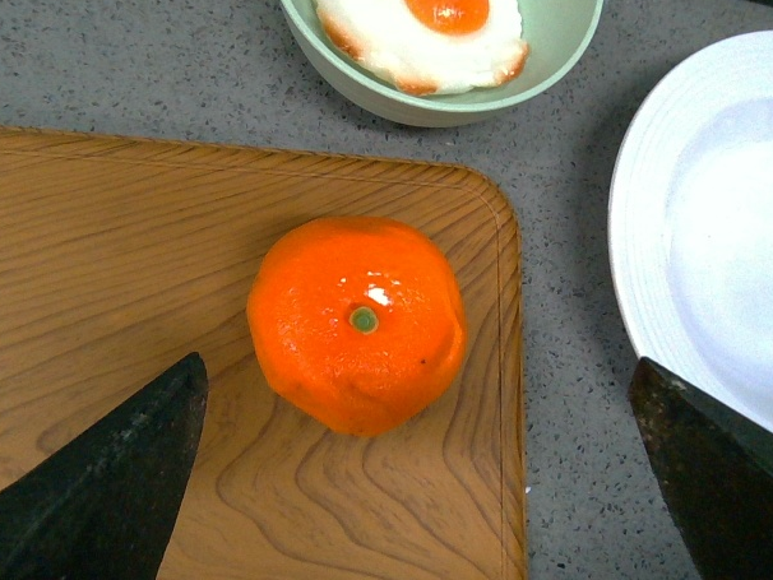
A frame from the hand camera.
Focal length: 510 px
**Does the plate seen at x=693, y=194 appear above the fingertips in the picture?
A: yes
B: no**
A

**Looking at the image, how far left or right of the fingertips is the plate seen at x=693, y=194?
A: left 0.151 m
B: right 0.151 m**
B

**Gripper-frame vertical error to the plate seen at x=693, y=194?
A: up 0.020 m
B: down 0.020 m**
B

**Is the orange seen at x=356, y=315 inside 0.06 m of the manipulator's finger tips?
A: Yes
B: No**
A

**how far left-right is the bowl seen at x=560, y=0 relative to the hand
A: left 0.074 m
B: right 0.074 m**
B

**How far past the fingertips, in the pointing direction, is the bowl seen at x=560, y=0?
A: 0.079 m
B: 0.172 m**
B

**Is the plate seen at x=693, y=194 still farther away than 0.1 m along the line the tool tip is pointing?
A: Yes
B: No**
A

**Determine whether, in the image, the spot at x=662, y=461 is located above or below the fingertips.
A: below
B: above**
A

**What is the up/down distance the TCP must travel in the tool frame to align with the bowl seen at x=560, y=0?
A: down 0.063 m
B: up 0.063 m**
B

